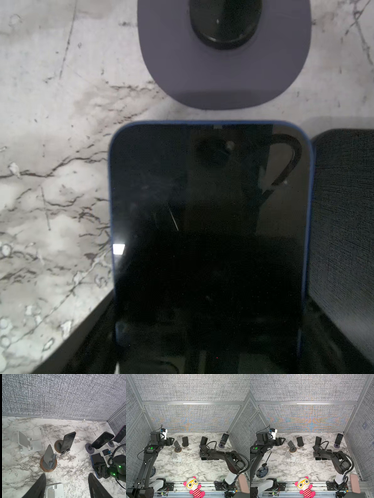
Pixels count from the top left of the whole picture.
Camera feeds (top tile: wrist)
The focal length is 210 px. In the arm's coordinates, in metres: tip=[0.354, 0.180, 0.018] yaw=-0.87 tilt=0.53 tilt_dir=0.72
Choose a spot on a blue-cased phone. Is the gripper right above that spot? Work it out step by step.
Blue-cased phone: at (209, 211)
Where the gripper would land: (199, 300)
Gap right in the picture ≈ 0.004 m
Gap up in the picture ≈ 0.039 m
Picture right, in the arm's axes = (cos(yaw), sin(yaw)) = (cos(-0.87), sin(-0.87)) = (0.645, -0.764)
Picture up, in the arm's axes = (-sin(yaw), cos(yaw)) = (0.764, 0.645)
Move = gap right · picture right + gap up · picture up = 0.004 · (0.645, -0.764) + 0.039 · (0.764, 0.645) = (0.032, 0.022) m
Goal = tip + move = (0.354, 0.180) + (0.032, 0.022) = (0.386, 0.202) m
Distance to move = √(0.032² + 0.022²) = 0.039 m
Lined up (within 0.02 m)? 0.039 ≥ 0.02, so no
